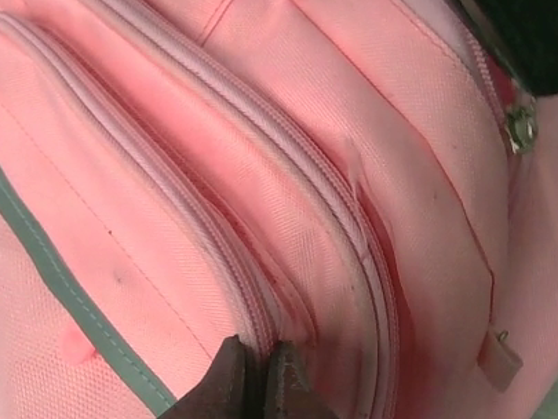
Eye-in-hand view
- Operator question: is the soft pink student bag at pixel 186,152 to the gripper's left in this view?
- Yep
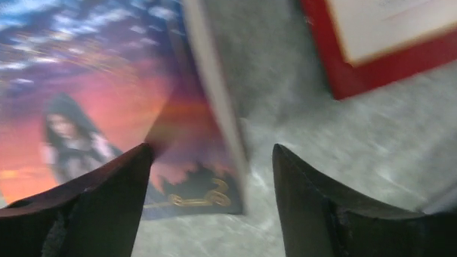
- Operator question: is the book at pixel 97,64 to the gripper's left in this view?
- Yep
